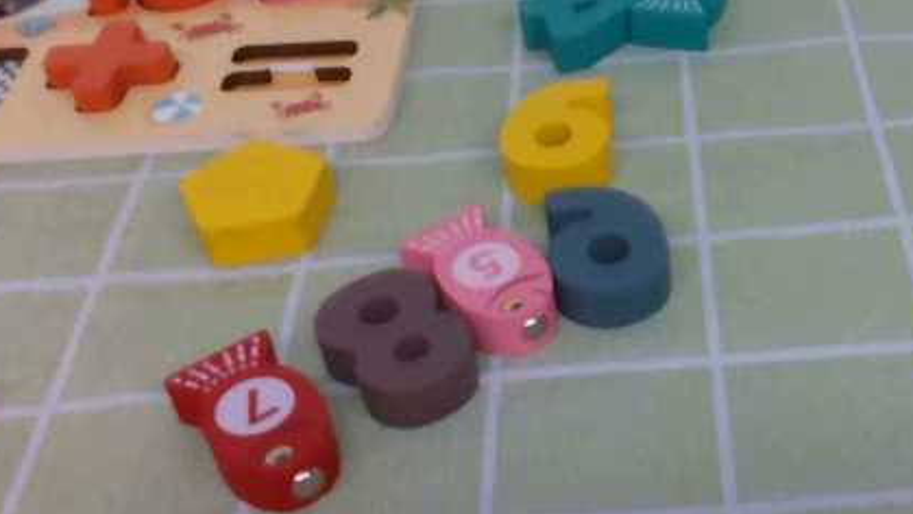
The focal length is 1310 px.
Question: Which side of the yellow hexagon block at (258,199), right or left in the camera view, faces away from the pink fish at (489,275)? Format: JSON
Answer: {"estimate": "left"}

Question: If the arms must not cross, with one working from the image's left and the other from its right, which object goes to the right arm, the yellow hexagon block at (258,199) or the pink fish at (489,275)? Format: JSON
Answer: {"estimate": "the pink fish"}

